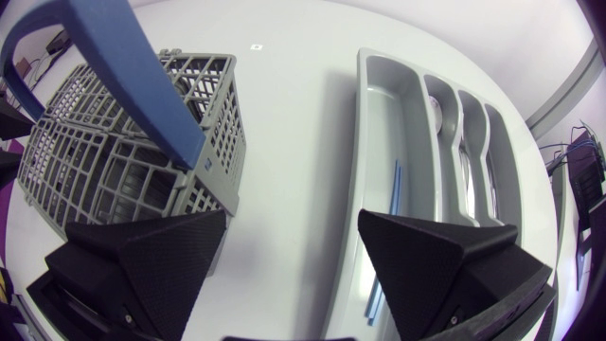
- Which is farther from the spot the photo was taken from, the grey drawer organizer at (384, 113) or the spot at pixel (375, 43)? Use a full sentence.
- Depth comparison of the grey drawer organizer at (384, 113) and the spot at pixel (375, 43): the farther is the spot at pixel (375, 43).
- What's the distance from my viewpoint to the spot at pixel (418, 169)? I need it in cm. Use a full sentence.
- The spot at pixel (418, 169) is at a depth of 20.5 centimeters.
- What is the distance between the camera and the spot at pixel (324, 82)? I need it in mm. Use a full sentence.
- In this image, the depth of the spot at pixel (324, 82) is roughly 286 millimeters.
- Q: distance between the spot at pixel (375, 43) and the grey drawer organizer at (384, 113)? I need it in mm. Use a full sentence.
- The grey drawer organizer at (384, 113) lies at a distance from the spot at pixel (375, 43) of about 187 millimeters.
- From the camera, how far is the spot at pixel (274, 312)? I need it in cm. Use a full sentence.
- The range from the camera to the spot at pixel (274, 312) is 16.1 centimeters.
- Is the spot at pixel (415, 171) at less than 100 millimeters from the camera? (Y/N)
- N.
